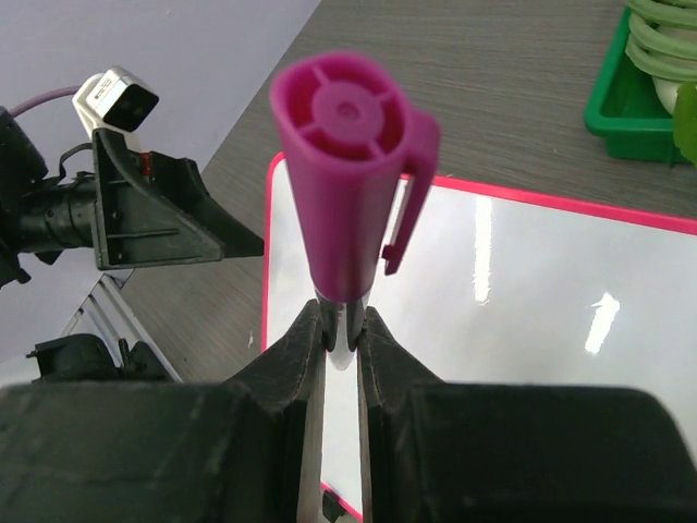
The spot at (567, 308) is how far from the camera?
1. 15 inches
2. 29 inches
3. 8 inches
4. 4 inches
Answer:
3. 8 inches
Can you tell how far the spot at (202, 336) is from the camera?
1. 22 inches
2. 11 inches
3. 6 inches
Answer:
1. 22 inches
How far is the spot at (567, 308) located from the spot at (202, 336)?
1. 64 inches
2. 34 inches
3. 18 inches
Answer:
3. 18 inches
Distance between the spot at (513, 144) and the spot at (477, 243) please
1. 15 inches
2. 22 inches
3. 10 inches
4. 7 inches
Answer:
3. 10 inches
